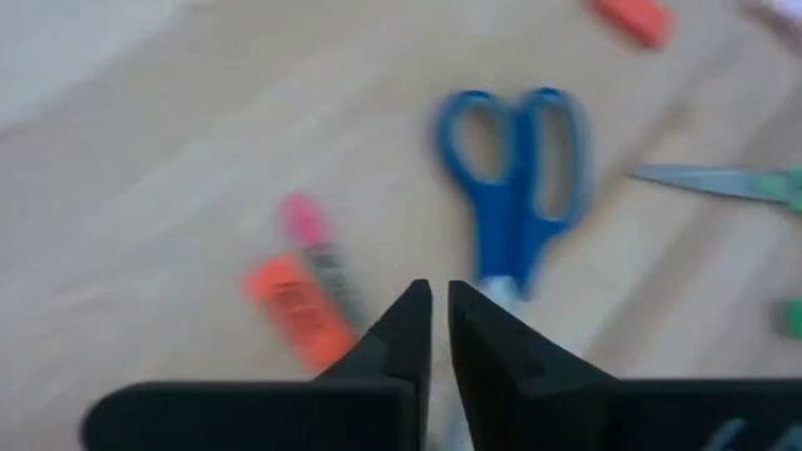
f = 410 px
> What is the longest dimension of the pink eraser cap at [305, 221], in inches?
It's 0.9 inches long.
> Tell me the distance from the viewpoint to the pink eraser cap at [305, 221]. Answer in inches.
6.7 inches.
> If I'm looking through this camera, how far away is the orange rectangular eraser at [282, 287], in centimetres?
Looks like 16.2 centimetres.
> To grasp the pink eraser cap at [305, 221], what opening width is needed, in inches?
0.7 inches wide.
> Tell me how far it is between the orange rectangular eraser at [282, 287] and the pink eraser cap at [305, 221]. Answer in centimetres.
About 2.9 centimetres apart.
